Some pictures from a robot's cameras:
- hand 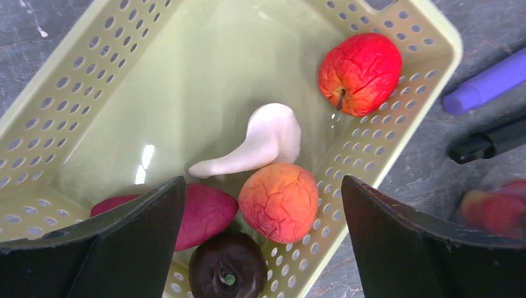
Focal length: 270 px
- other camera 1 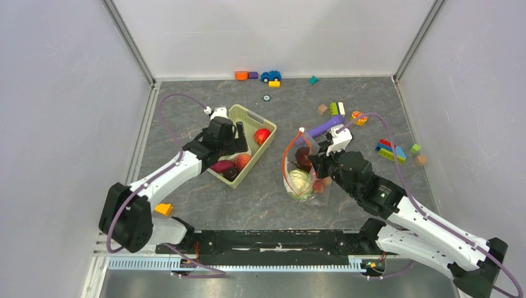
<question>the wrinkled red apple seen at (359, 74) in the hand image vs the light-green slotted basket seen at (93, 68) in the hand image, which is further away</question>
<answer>The wrinkled red apple.</answer>
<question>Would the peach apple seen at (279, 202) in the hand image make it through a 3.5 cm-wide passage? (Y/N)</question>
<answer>N.</answer>
